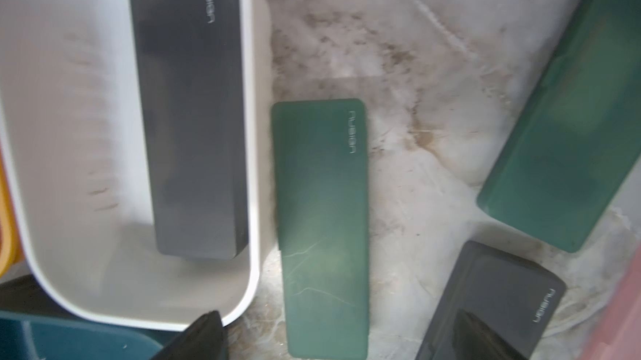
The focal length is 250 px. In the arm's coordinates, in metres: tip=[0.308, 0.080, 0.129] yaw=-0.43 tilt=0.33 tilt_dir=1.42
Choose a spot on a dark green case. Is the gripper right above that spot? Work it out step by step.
Dark green case: pixel (320, 226)
Spot straight below the gripper: (351, 239)
Error right in the picture ≈ -0.024 m
Error up in the picture ≈ 0.009 m
Picture right, in the arm's axes = (cos(yaw), sin(yaw)) = (cos(-0.43), sin(-0.43)) = (0.909, -0.417)
Picture up, in the arm's axes = (-sin(yaw), cos(yaw)) = (0.417, 0.909)
Move = error right * picture right + error up * picture up = -0.024 * (0.909, -0.417) + 0.009 * (0.417, 0.909) = (-0.018, 0.018) m
New position = tip + move = (0.308, 0.080) + (-0.018, 0.018) = (0.290, 0.098) m
Distance to move = sqrt((-0.018)^2 + 0.018^2) = 0.025 m
Lined up (within 0.02 m)? 0.025 >= 0.02, so no
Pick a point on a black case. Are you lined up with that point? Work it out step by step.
Black case: pixel (497, 297)
Spot straight below the gripper: (351, 239)
Error right in the picture ≈ 0.110 m
Error up in the picture ≈ -0.040 m
Picture right, in the arm's axes = (cos(yaw), sin(yaw)) = (cos(-0.43), sin(-0.43)) = (0.909, -0.417)
Picture up, in the arm's axes = (-sin(yaw), cos(yaw)) = (0.417, 0.909)
Move = error right * picture right + error up * picture up = 0.110 * (0.909, -0.417) + (-0.040) * (0.417, 0.909) = (0.083, -0.082) m
New position = tip + move = (0.308, 0.080) + (0.083, -0.082) = (0.391, -0.002) m
Distance to move = sqrt(0.083^2 + (-0.082)^2) = 0.117 m
Lined up (within 0.02 m)? 0.117 >= 0.02, so no
